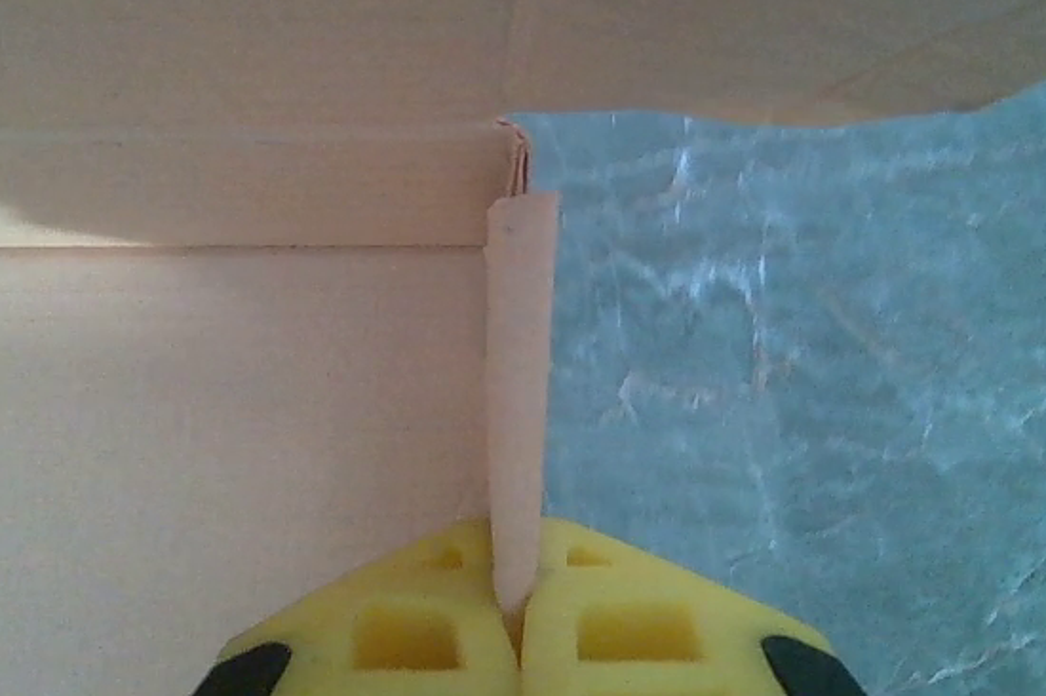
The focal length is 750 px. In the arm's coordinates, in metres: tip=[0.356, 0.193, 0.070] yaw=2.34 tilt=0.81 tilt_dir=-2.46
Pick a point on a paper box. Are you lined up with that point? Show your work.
Paper box: at (187, 396)
Spot straight below the gripper: (492, 554)
Offset right in the picture ≈ -0.063 m
Offset up in the picture ≈ 0.030 m
Picture right, in the arm's axes = (cos(yaw), sin(yaw)) = (cos(2.34), sin(2.34)) = (-0.696, 0.718)
Picture up, in the arm's axes = (-sin(yaw), cos(yaw)) = (-0.718, -0.696)
Move = offset right · picture right + offset up · picture up = -0.063 · (-0.696, 0.718) + 0.030 · (-0.718, -0.696) = (0.022, -0.066) m
Target = tip + move = (0.356, 0.193) + (0.022, -0.066) = (0.378, 0.127) m
Length of the move = √(0.022² + (-0.066)²) = 0.070 m
Lined up (within 0.02 m)? 0.070 ≥ 0.02, so no
